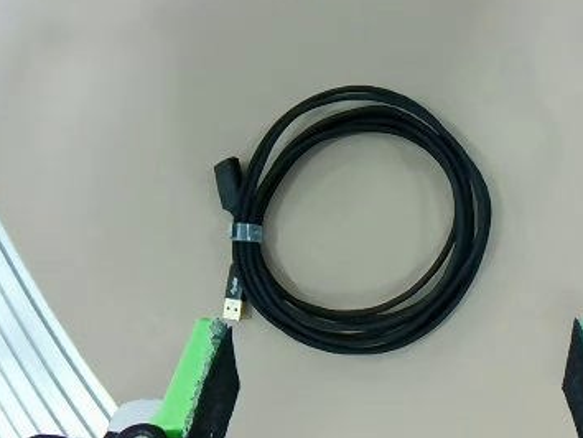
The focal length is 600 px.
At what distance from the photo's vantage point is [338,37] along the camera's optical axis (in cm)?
37.9

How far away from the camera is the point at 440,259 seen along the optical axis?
0.330 metres

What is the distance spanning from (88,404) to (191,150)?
12.42 inches

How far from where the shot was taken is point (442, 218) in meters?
0.343

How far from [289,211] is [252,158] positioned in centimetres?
3.9

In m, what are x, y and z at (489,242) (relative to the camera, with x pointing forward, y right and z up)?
(0.333, 0.114, -0.014)

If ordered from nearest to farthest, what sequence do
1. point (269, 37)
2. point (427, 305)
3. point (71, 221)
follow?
point (427, 305)
point (269, 37)
point (71, 221)

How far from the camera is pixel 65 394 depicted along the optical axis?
57.2cm

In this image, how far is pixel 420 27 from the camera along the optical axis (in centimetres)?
36.4

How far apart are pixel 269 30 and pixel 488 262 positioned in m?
0.211

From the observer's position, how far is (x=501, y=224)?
1.091ft

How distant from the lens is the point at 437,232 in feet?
1.123

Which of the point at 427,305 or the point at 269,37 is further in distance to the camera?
the point at 269,37

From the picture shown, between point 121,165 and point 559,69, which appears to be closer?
point 559,69

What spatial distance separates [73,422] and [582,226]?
0.507 meters

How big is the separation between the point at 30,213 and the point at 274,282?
210 millimetres

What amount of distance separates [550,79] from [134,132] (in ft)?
0.926

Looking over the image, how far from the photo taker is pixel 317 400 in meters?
0.350

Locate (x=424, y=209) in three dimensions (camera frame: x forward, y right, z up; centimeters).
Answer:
(34.7, 7.8, 0.5)

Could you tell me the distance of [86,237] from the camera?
16.30 inches

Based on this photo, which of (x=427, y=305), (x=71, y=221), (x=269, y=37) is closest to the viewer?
(x=427, y=305)

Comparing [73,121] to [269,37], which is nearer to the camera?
[269,37]

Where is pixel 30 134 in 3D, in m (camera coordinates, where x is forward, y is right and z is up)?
(0.445, -0.210, 0.064)
